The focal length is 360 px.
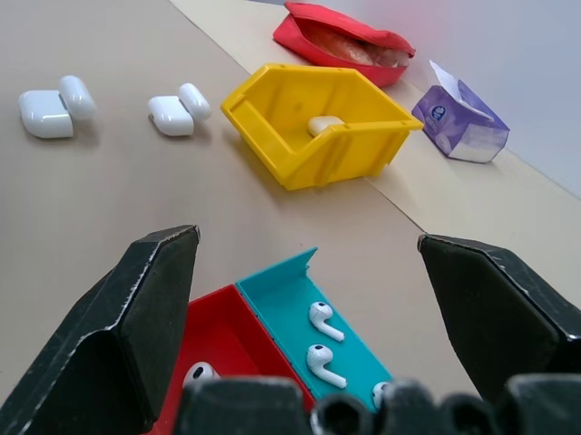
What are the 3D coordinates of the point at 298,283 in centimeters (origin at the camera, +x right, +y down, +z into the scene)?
(0.8, 4.9, 25.9)

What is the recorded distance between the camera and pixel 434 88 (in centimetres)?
56.5

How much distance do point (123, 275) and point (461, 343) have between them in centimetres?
7.4

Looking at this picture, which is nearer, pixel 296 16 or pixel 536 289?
pixel 536 289

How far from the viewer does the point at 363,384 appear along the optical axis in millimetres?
220

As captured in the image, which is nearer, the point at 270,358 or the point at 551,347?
the point at 551,347

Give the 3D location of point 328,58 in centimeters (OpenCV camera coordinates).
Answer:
(6.6, -25.5, 58.1)

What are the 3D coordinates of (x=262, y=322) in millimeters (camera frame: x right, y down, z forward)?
(-14, 59, 197)

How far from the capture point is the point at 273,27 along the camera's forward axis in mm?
694

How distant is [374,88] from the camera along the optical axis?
0.417m

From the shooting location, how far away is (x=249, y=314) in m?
0.199

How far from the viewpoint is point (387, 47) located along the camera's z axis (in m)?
0.592

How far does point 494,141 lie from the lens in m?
0.534

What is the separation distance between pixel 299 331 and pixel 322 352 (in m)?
0.024

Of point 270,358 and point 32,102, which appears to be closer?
point 270,358

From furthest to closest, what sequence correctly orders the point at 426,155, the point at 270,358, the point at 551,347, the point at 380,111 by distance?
the point at 426,155
the point at 380,111
the point at 270,358
the point at 551,347

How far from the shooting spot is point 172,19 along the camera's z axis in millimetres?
552

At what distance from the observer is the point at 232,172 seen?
0.332m

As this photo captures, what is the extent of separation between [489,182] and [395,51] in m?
0.273

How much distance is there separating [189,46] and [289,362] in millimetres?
464

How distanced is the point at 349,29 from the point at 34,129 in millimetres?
493

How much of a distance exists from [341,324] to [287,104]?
250mm

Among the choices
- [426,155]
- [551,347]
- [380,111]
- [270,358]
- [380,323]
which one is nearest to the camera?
[551,347]
